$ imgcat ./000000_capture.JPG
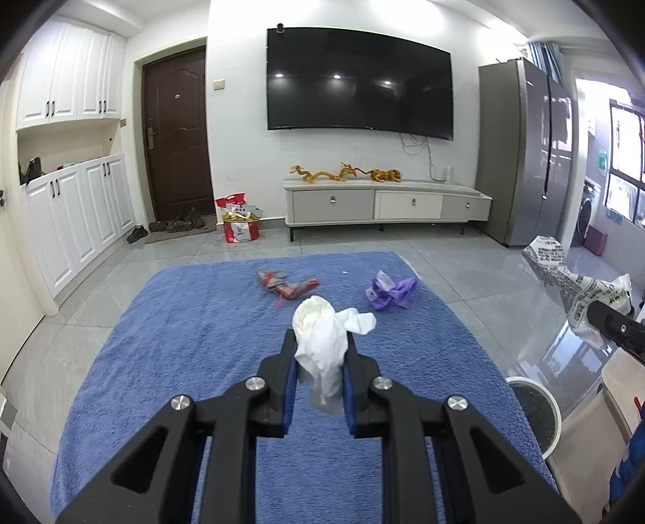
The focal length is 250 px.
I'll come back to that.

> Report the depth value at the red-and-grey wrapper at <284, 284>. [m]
approximately 0.42 m
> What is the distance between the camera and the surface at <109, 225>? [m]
approximately 1.69 m
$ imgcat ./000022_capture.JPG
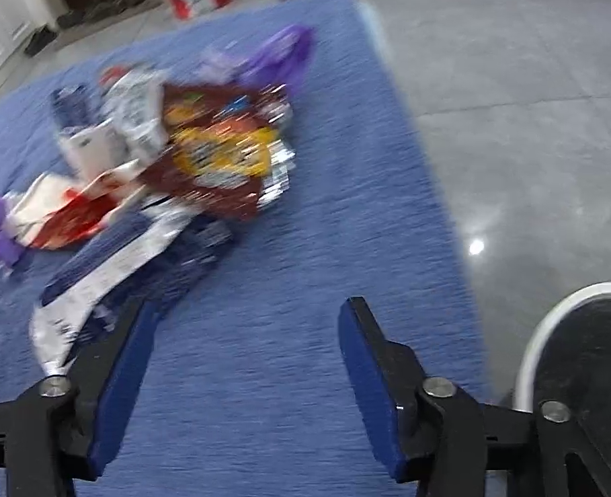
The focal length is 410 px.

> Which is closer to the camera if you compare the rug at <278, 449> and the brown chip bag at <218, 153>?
the rug
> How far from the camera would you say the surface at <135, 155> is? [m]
approximately 0.26 m
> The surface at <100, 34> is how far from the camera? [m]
approximately 1.82 m
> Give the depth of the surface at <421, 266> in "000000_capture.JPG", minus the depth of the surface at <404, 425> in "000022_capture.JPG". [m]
1.38 m
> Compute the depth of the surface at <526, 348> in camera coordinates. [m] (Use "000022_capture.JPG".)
approximately 0.60 m
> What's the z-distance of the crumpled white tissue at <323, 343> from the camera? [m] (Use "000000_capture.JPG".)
approximately 0.10 m
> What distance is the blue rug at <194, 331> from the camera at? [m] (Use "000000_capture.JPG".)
approximately 0.34 m
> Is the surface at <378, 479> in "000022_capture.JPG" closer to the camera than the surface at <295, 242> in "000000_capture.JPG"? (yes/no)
yes
